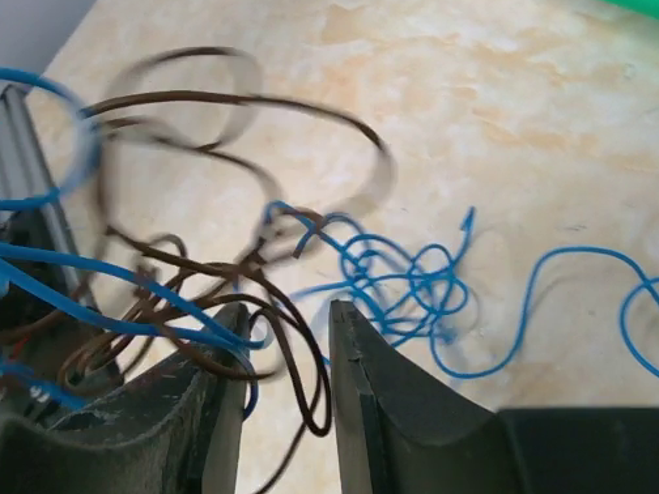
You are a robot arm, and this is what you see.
Q: Along the viewing direction, how far away is the spot at pixel (450,17)?
A: 289 mm
Q: Estimate the camera's range to the spot at pixel (37,337).
A: 388 mm
Q: please estimate depth for the spot at pixel (472,174)
A: 253 mm
Q: Okay, the spot at pixel (450,428) versus the spot at pixel (178,41): which one's closer to the camera?
A: the spot at pixel (450,428)
Q: depth from camera for the spot at pixel (583,374)
A: 203 mm
Q: How far off is the spot at pixel (472,174) from the spot at pixel (37,337)?
A: 315 mm
Q: Length of the straight line joining the spot at pixel (178,41) and the spot at pixel (450,17)?
A: 237 mm
Q: Judging from the image, how far is the spot at pixel (583,374) from the spot at pixel (89,73)?
A: 479 mm
